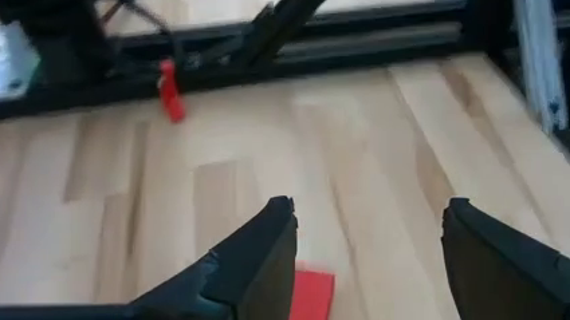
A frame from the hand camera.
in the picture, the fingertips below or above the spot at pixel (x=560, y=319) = above
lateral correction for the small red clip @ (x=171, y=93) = left
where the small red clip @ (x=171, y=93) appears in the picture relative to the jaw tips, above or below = above
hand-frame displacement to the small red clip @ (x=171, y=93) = left by 5.4 inches / down by 1.0 inches / forward by 9.4 inches
